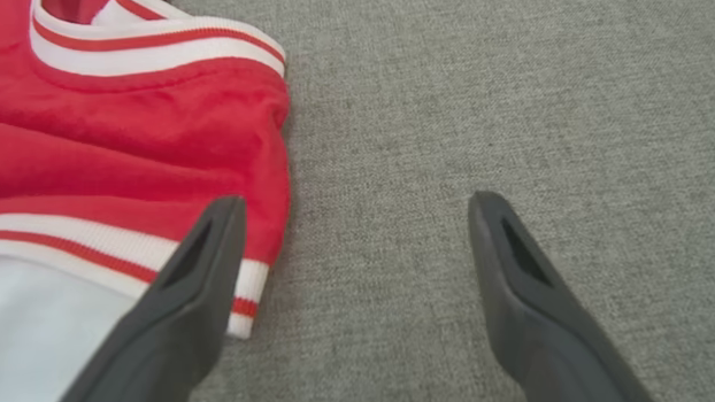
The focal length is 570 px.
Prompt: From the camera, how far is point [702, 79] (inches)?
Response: About 6.3 in.

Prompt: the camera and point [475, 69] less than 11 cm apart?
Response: No.

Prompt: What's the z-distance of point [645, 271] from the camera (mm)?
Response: About 127 mm.

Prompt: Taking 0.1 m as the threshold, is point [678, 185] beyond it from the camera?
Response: Yes.

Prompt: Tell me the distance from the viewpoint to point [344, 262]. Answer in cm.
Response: About 13.7 cm.

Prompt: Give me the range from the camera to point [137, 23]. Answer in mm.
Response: About 164 mm.

